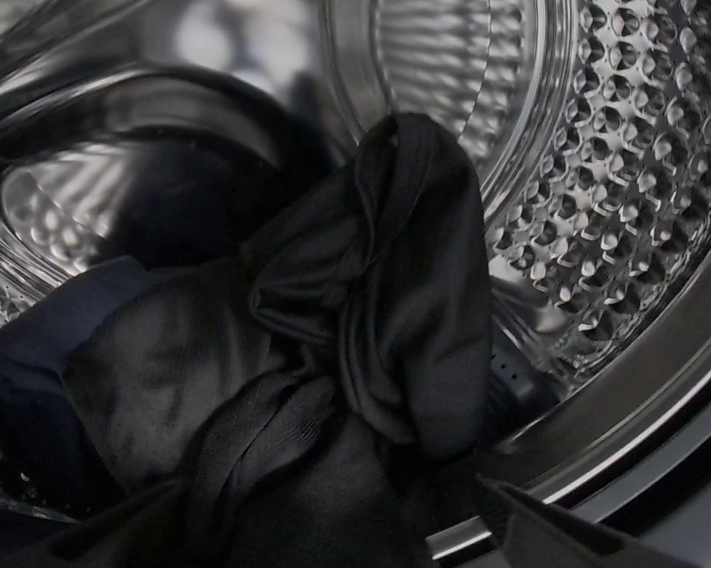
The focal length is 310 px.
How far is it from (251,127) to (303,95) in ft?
0.128

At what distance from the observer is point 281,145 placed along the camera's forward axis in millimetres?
199

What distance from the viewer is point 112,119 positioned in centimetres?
15.1

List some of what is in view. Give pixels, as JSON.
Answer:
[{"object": "dark garment", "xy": [355, 351]}]

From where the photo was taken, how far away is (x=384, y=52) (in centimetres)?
17.6

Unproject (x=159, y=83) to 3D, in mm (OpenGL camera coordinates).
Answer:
(-112, 124, -148)

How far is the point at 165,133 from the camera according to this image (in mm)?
170

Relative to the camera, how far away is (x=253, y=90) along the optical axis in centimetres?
16.9

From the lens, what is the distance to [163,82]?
14.9cm

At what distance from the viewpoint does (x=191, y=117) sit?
16.9 centimetres

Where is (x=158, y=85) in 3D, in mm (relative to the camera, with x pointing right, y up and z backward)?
(-113, 123, -149)

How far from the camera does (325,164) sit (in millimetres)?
214
